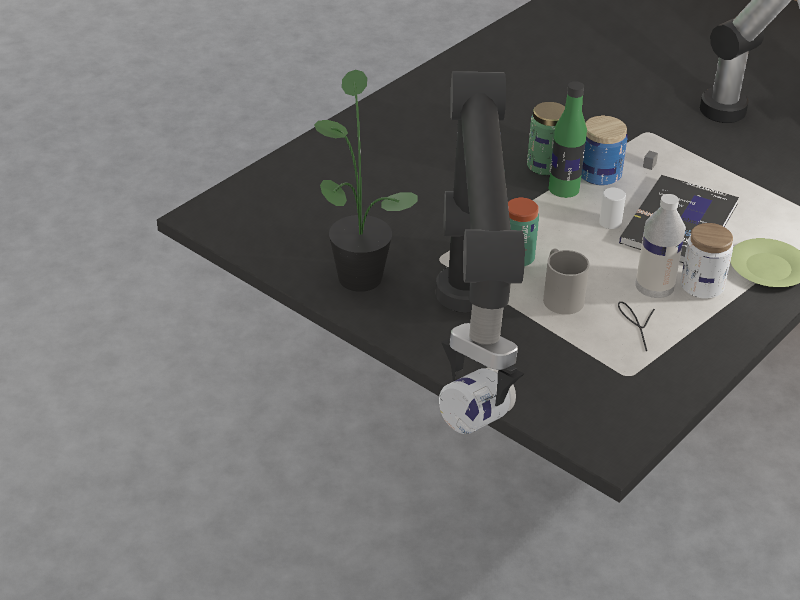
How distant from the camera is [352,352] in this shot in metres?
3.646

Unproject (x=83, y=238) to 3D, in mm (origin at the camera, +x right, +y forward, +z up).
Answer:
(-878, 3988, 171)

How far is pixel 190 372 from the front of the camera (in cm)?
357.4

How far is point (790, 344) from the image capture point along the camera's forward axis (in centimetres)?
371.0

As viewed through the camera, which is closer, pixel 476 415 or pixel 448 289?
pixel 476 415

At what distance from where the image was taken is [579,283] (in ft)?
8.064

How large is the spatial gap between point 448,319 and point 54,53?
8.966 feet

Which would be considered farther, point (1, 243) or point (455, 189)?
point (1, 243)

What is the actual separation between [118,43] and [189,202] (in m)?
2.274

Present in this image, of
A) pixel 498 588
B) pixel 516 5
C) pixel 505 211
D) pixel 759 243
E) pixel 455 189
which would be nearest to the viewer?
pixel 505 211

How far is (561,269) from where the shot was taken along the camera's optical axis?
2519 millimetres

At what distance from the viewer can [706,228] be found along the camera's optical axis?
250.5cm

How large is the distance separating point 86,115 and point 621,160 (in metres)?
2.225

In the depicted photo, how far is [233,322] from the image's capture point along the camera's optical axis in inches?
146.68

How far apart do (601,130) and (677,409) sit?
2.181ft

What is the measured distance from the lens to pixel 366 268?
2.488m

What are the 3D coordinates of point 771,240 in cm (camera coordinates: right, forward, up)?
(68.5, 265.2, 11.0)
